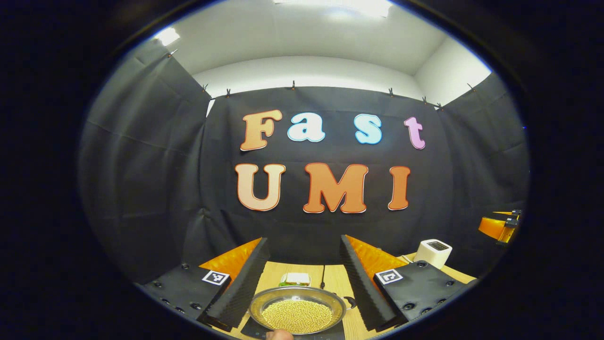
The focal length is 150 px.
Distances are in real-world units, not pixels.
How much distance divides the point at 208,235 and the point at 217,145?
0.700 m

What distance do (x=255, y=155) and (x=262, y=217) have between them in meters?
0.428

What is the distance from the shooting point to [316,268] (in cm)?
66.0

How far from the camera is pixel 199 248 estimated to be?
2.250 ft

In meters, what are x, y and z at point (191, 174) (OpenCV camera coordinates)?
(-0.674, 0.004, 0.748)

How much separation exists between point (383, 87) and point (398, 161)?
2.567ft

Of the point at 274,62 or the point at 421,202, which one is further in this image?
the point at 274,62

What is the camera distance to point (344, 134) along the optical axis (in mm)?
863

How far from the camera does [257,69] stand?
41.00 inches

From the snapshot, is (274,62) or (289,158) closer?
(289,158)

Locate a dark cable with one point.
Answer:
(322,284)

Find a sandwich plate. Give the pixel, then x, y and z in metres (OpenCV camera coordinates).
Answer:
(295, 278), at (-0.029, 0.532, 0.516)

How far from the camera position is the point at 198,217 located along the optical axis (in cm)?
75.5

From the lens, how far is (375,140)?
0.842 meters

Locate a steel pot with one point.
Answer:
[297, 309]

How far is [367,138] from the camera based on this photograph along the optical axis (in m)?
0.849

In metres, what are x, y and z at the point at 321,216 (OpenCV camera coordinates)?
(0.110, 0.274, 0.799)

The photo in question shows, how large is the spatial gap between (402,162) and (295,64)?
4.207 feet

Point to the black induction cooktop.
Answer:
(252, 329)

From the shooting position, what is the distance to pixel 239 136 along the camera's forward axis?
2.990 ft

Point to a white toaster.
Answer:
(433, 251)

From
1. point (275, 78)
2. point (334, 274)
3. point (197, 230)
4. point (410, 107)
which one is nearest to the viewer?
point (334, 274)

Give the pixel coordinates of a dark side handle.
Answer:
(351, 301)
